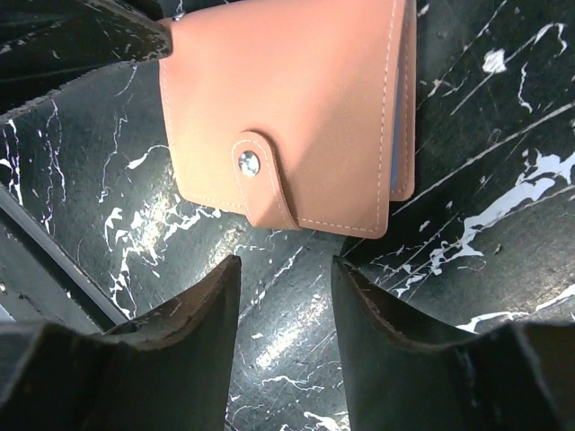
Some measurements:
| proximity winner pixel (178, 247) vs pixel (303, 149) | pixel (303, 149) |
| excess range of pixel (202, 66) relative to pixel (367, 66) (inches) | 1 |
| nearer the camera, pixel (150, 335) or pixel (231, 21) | pixel (150, 335) |
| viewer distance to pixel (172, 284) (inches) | 9 |
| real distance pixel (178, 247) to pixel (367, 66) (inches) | 6 |
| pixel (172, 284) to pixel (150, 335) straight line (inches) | 6 |
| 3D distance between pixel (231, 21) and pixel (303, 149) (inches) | 2 |
